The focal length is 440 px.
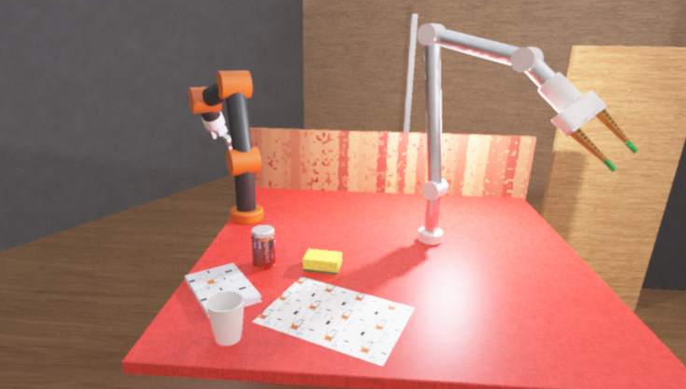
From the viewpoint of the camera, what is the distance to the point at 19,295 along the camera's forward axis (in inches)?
86.47

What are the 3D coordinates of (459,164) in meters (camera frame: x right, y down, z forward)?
(0.448, -0.116, 1.687)

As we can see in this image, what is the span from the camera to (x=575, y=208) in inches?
80.04

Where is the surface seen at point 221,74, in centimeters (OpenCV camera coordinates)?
(-36.7, -36.1, 131.6)

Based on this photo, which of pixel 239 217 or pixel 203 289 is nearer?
pixel 203 289

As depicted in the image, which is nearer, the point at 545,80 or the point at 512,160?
the point at 545,80

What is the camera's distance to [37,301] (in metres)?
2.155

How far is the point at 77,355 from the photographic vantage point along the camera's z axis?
1800mm

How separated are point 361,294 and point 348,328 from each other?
0.137 meters

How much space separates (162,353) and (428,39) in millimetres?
964

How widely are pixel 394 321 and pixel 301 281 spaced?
0.266 meters

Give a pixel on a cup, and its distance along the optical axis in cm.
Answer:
(226,320), 83.1 cm

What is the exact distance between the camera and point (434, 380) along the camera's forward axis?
2.588ft

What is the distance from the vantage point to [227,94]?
1.335 metres

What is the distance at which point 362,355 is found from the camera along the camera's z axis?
84.3cm

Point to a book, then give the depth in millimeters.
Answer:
[221, 282], 1052 millimeters

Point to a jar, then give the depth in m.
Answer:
[263, 247], 1.115 m

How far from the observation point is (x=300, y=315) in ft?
3.156

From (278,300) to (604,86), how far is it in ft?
5.416
